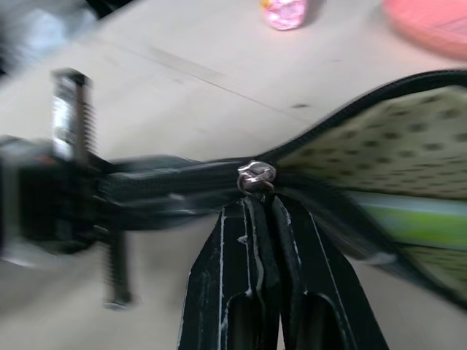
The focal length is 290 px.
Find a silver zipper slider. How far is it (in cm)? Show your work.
Pixel: (257, 175)
Endpoints: (238, 177), (275, 177)
Span in pixels = 275 − 238 = 37 px
Physical span ≈ 1.2 cm
Depth = focal length × physical span ÷ span in pixels = 290 × 1.2 ÷ 37 = 9.4 cm
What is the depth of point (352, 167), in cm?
9.1
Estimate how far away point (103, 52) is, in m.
0.423
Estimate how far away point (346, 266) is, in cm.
6.3
